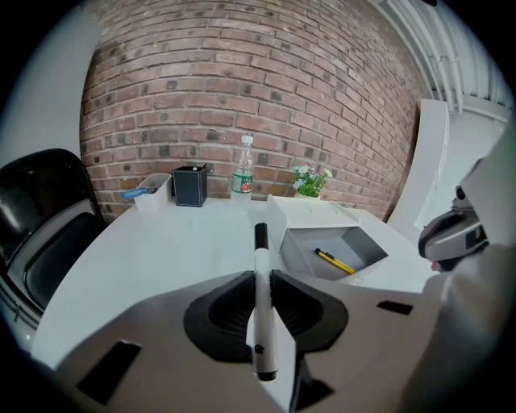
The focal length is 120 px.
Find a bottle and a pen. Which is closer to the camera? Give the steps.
Bottle: at (243, 175), depth ≈ 34.2 cm
Pen: at (328, 257), depth ≈ 23.7 cm
Compare the depths: 23.7 < 34.2
Closer to the camera: pen
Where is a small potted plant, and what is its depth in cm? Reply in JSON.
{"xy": [309, 184], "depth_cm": 40.2}
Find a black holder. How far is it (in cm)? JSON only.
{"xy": [190, 187], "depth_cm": 33.7}
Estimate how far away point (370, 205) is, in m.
0.752
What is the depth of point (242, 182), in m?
0.350
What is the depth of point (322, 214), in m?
0.300
